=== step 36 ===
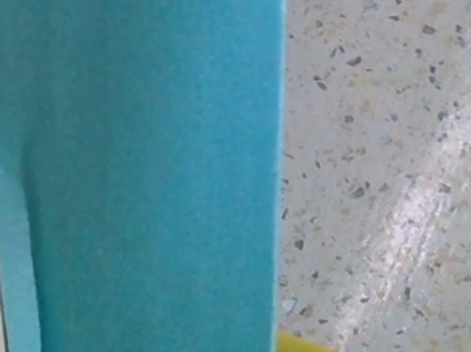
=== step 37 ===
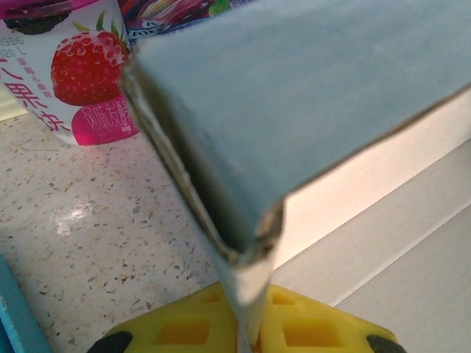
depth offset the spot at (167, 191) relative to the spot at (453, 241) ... 3 cm
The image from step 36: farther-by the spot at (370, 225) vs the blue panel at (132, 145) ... 14 cm
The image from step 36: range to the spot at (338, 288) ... 20 cm
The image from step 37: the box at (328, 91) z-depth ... 6 cm
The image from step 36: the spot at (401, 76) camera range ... 19 cm
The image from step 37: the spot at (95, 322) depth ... 15 cm
